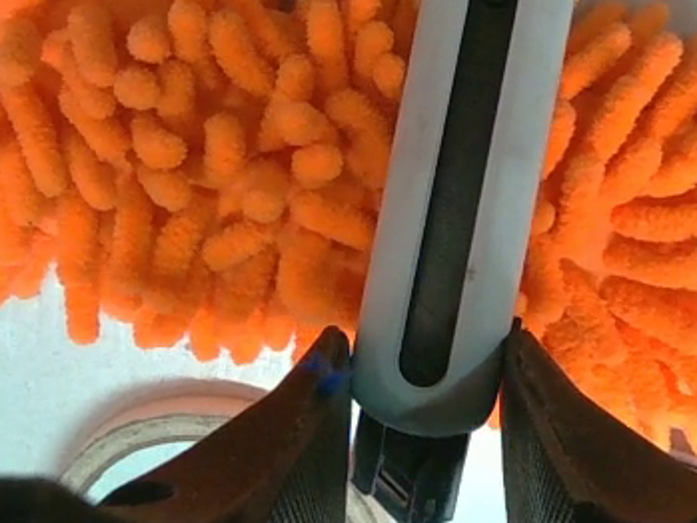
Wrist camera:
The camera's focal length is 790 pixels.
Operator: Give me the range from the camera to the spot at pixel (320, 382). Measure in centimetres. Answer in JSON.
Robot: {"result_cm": 11.4}
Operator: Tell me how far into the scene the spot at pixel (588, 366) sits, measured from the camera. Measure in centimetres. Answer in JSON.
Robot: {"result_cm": 15.6}
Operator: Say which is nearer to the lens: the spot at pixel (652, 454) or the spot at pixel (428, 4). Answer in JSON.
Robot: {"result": "spot at pixel (652, 454)"}
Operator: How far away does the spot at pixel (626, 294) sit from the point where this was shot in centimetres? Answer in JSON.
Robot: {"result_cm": 15.4}
